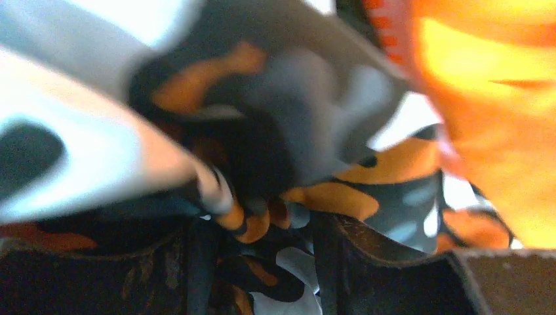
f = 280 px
So how far away from us is the point at (339, 283) in this picture?
roughly 8.2 centimeters

How distant is the point at (336, 182) from the point at (196, 119)?
roughly 5.3 centimeters

Of the point at (360, 279) and the point at (389, 223), which sits deeper in the scene?
the point at (389, 223)

How far apart are the point at (389, 223) and the point at (297, 166) in real space, point to point?
roughly 4.5 centimeters

From this vantage point, how far off is the point at (236, 179)?
roughly 10.1 centimeters

The point at (196, 119) — depth?
roughly 9.2 centimeters

So is the point at (336, 182) further from the camera than 20 centimeters, would you say? Answer yes or no.
no

Depth to the point at (297, 166), please.
roughly 9.7 centimeters

